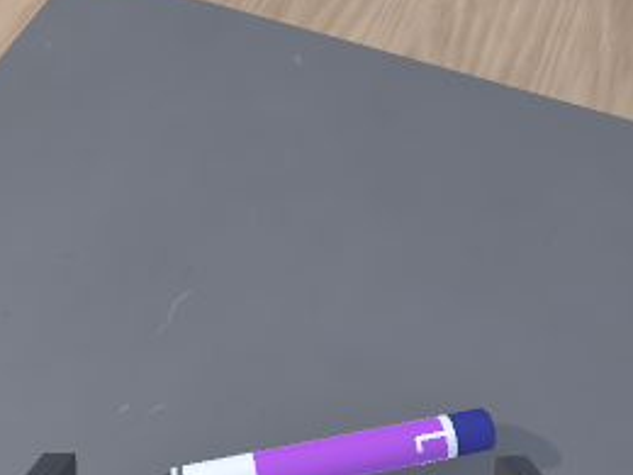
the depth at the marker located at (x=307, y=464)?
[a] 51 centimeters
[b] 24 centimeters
b
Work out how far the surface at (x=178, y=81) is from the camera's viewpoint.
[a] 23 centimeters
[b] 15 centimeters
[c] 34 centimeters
c
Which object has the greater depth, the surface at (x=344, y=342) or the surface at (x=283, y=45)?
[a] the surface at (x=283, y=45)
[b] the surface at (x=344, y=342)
a
